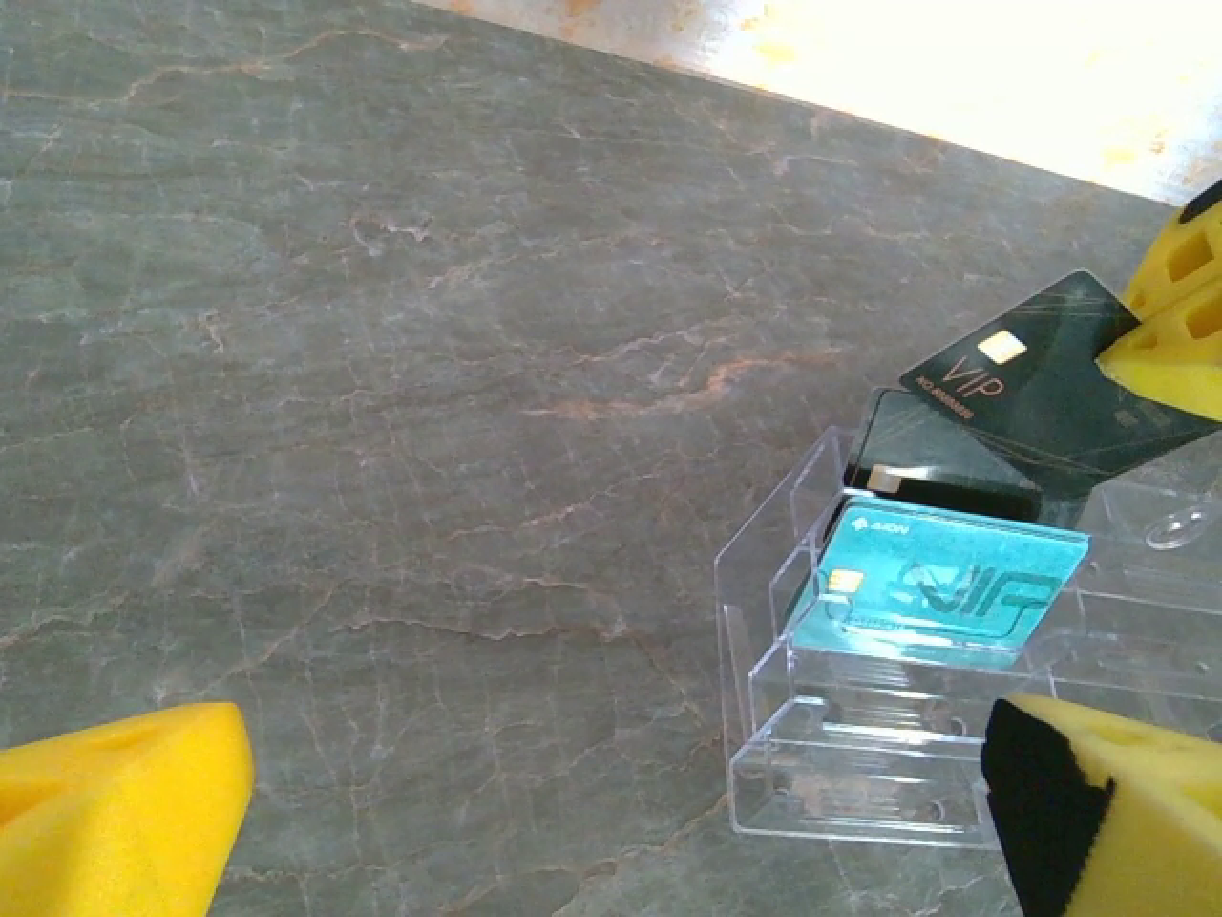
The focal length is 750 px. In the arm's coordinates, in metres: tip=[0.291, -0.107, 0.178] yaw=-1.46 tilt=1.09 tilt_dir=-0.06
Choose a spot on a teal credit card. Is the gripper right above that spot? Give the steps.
Teal credit card: pixel (905, 572)
Spot straight below the gripper: (453, 880)
Offset right in the image ≈ 0.124 m
Offset up in the image ≈ 0.081 m
Image right, in the arm's axes = (cos(yaw), sin(yaw)) = (cos(-1.46), sin(-1.46)) = (0.111, -0.994)
Image up, in the arm's axes = (-sin(yaw), cos(yaw)) = (0.994, 0.111)
Move = offset right × image right + offset up × image up = 0.124 × (0.111, -0.994) + 0.081 × (0.994, 0.111) = (0.094, -0.114) m
Goal = tip + move = (0.291, -0.107) + (0.094, -0.114) = (0.385, -0.221) m
Distance to move = √(0.094² + (-0.114)²) = 0.148 m
Lined up (within 0.02 m)? 0.148 ≥ 0.02, so no
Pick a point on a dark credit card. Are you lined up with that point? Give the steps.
Dark credit card: pixel (1020, 381)
Spot straight below the gripper: (453, 880)
Offset right in the image ≈ 0.129 m
Offset up in the image ≈ 0.113 m
Image right, in the arm's axes = (cos(yaw), sin(yaw)) = (cos(-1.46), sin(-1.46)) = (0.111, -0.994)
Image up, in the arm's axes = (-sin(yaw), cos(yaw)) = (0.994, 0.111)
Move = offset right × image right + offset up × image up = 0.129 × (0.111, -0.994) + 0.113 × (0.994, 0.111) = (0.127, -0.116) m
Goal = tip + move = (0.291, -0.107) + (0.127, -0.116) = (0.418, -0.223) m
Distance to move = √(0.127² + (-0.116)²) = 0.172 m
Lined up (within 0.02 m)? 0.172 ≥ 0.02, so no
